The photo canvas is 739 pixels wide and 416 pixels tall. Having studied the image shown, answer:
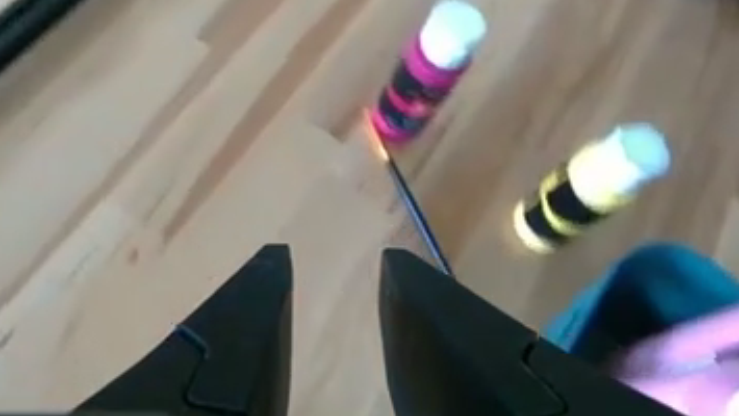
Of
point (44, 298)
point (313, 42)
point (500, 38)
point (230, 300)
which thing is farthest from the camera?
point (500, 38)

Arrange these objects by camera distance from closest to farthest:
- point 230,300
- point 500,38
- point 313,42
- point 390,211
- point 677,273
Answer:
point 230,300 → point 677,273 → point 390,211 → point 313,42 → point 500,38

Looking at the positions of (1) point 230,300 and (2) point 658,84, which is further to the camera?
(2) point 658,84

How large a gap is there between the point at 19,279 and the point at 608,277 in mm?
280

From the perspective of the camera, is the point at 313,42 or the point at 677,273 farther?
the point at 313,42

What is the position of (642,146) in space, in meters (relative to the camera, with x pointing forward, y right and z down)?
(0.329, 0.124, -0.029)

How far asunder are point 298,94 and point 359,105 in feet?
0.125

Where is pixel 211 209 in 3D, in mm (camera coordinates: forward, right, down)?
(364, -87, 1)

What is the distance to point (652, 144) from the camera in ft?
1.086

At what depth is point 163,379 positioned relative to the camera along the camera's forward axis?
0.063 meters

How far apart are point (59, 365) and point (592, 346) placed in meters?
0.272

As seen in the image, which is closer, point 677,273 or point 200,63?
point 677,273

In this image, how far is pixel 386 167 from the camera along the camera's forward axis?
40.5cm

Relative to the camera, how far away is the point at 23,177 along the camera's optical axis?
0.340 meters

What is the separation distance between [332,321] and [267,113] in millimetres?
129

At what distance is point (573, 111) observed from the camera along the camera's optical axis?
46.2cm

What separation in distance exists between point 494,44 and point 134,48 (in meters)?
0.239

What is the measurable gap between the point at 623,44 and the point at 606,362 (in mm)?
244

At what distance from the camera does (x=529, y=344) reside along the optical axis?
0.076m

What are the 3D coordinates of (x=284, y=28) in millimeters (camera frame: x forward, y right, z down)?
(425, -55, -116)

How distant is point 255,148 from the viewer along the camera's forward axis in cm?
38.6

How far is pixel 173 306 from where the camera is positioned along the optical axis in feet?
1.108

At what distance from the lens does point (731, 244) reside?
17.77 inches
